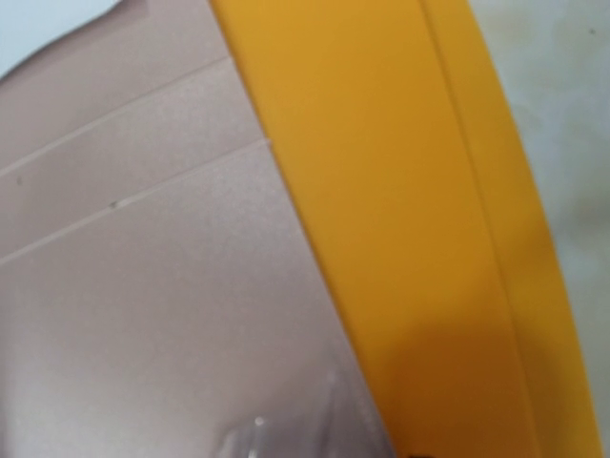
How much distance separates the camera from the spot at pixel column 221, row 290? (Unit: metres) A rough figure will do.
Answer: 0.12 metres
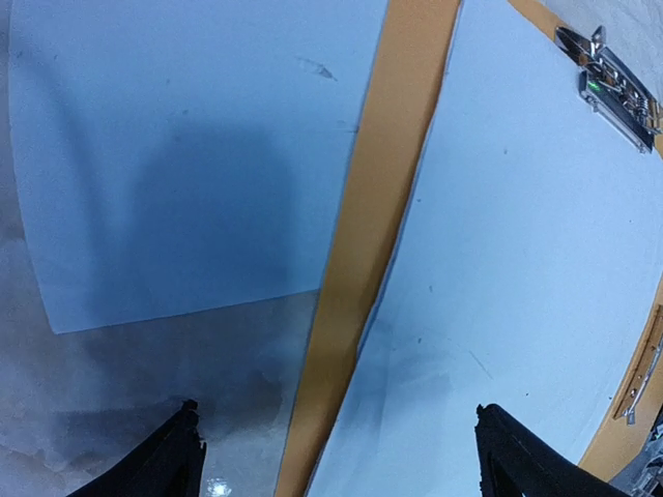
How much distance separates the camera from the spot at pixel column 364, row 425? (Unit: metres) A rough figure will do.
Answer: 0.12 metres
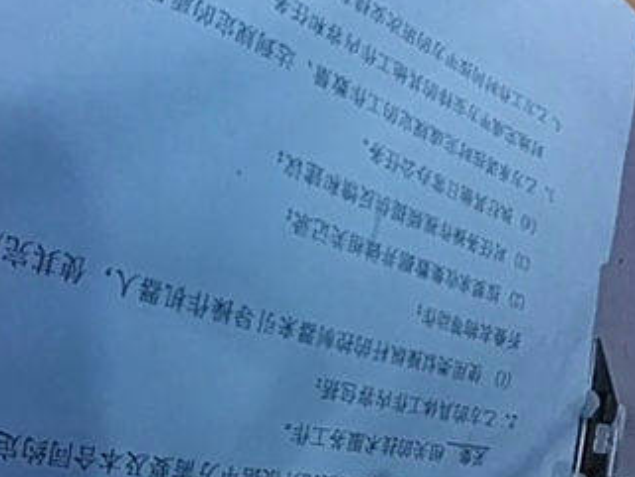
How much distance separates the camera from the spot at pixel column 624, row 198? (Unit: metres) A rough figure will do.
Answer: 0.21 metres
